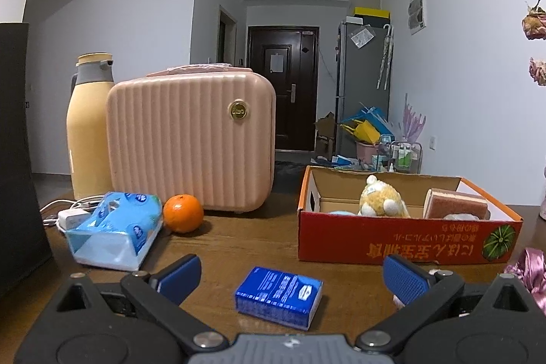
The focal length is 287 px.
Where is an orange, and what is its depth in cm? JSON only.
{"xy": [183, 214], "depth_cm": 39.1}
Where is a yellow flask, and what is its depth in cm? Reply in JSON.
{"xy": [86, 130], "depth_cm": 44.5}
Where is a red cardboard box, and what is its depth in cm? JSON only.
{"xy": [406, 240], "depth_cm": 33.0}
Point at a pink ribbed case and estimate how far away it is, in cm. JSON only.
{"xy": [191, 137], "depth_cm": 42.9}
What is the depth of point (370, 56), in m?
2.698
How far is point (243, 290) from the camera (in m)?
0.257
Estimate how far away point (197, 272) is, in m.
0.129
